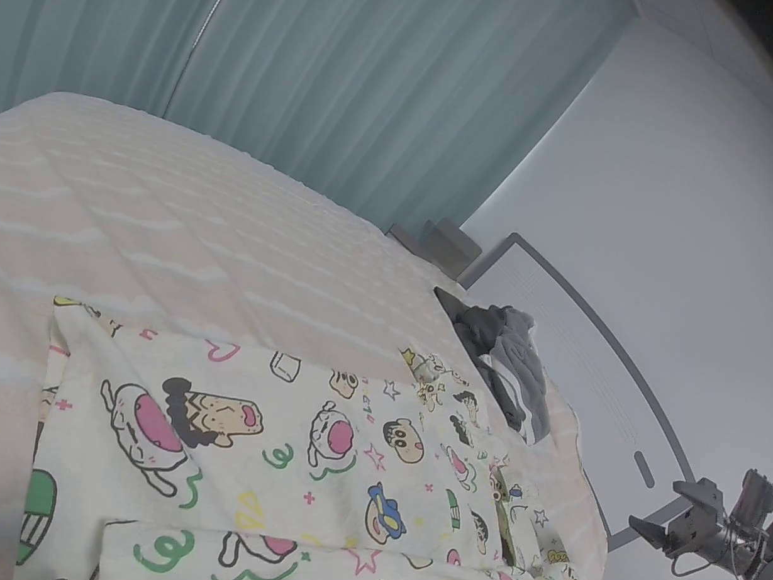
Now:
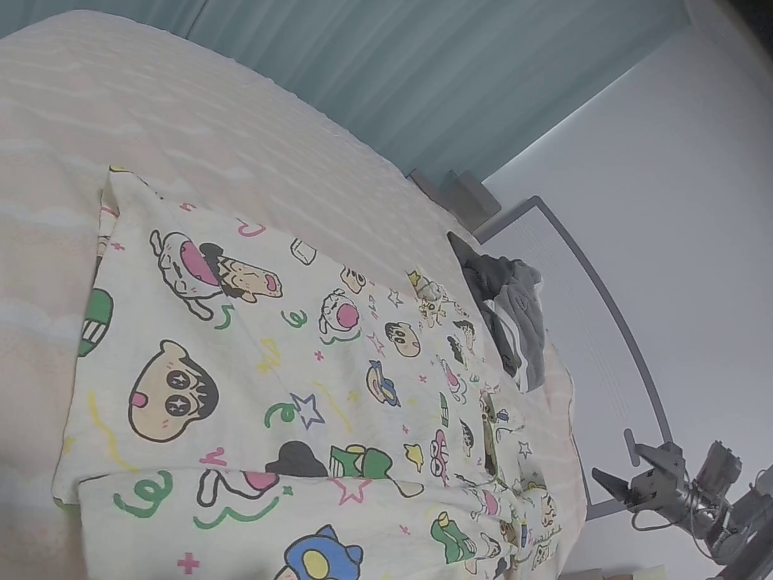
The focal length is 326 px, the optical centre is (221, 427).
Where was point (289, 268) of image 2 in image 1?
[270, 392]
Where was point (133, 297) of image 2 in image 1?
[81, 473]
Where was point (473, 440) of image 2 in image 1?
[487, 530]
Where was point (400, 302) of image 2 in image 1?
[397, 393]
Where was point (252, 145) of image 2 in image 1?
[227, 233]
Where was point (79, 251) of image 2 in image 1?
[20, 412]
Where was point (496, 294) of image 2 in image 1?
[491, 347]
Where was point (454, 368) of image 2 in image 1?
[460, 452]
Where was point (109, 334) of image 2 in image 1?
[52, 530]
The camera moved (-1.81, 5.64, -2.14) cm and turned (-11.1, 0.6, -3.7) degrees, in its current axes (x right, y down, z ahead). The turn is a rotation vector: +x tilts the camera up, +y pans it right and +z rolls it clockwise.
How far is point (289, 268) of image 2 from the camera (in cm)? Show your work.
In image 1: (270, 392)
Lens distortion: too large to triangulate
Estimated depth ≈ 22.6 cm
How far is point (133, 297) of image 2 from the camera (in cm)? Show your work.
In image 1: (81, 473)
Lens distortion: too large to triangulate
Estimated depth ≈ 15.4 cm
